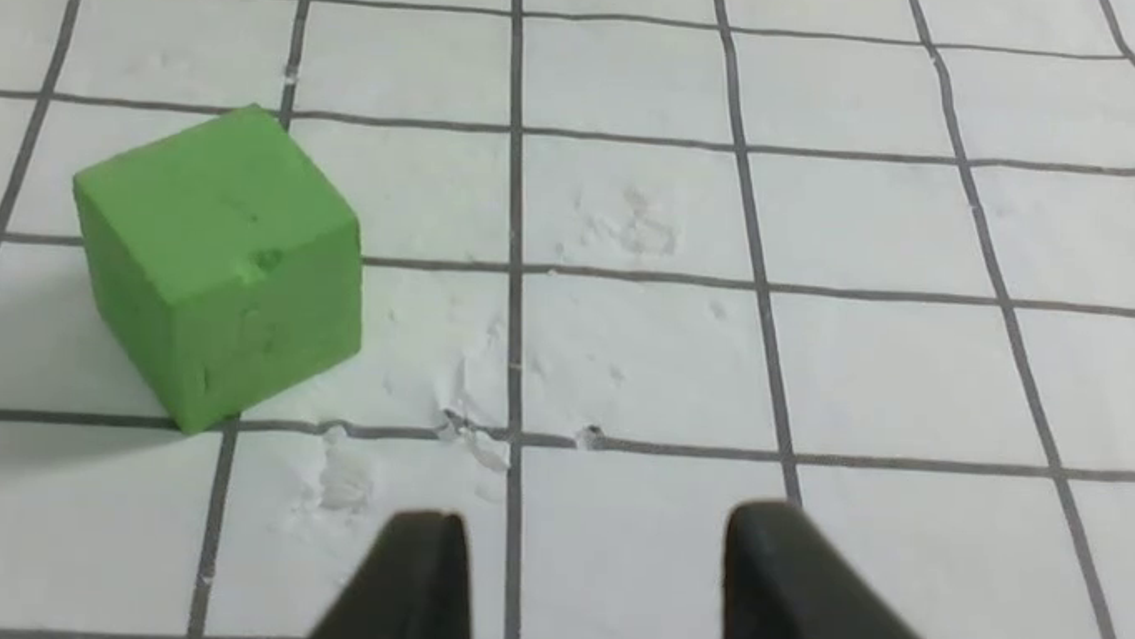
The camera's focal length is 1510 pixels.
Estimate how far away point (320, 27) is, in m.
0.332
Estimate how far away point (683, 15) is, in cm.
34.8
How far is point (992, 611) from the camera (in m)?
0.244
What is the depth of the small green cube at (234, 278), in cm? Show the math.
True size ~ 4.6 cm
Edges: (165, 139), (288, 386)
Apparent size = sqrt((288 - 165)**2 + (386 - 139)**2) = 276 px
Distance = focal length * true size / apparent size = 1510 * 4.6 / 276 = 25.2 cm
